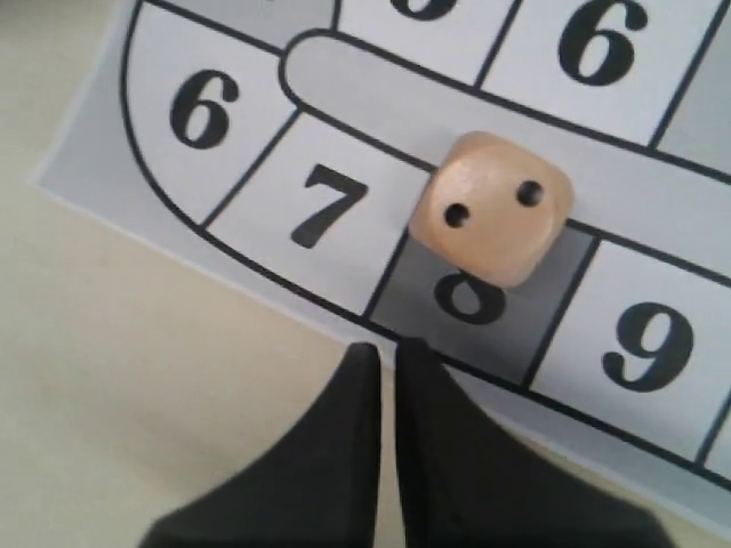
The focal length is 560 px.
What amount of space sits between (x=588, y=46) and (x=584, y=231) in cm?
4.7

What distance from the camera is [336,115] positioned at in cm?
15.7

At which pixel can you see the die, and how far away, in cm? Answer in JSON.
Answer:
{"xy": [491, 206], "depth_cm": 12.3}

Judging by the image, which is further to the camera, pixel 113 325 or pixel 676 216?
pixel 113 325

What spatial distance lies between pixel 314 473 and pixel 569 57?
0.124 metres

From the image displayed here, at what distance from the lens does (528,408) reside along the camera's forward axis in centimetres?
14.9

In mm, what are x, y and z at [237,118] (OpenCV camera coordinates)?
(-37, -38, 162)

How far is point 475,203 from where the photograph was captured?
12.4 centimetres

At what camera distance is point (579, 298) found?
0.146m

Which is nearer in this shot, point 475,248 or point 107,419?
point 475,248

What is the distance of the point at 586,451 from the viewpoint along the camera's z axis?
5.77 inches

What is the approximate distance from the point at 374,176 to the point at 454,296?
3.9 cm

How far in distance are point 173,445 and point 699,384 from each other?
0.470 ft

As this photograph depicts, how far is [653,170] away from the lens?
0.469 feet

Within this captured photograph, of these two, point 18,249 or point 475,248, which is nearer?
point 475,248

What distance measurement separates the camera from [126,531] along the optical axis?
6.66 inches

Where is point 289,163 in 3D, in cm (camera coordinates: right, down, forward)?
(-2.1, -2.5, 15.9)

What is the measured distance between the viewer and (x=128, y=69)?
0.551ft
